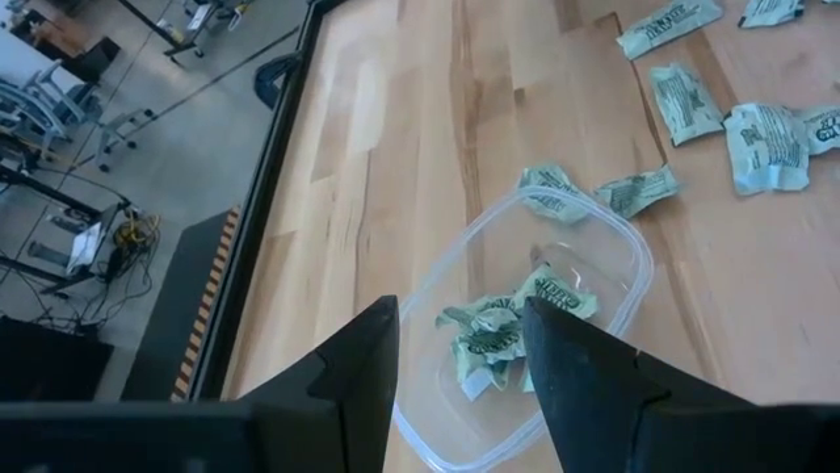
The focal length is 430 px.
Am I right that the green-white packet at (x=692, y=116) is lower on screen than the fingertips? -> no
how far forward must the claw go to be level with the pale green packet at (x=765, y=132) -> about 12.9 cm
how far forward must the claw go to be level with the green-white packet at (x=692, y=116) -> about 16.3 cm
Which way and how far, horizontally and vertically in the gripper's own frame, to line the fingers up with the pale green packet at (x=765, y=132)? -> 16.7 cm right and 3.4 cm up
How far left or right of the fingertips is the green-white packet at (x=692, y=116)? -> 14.8 cm right
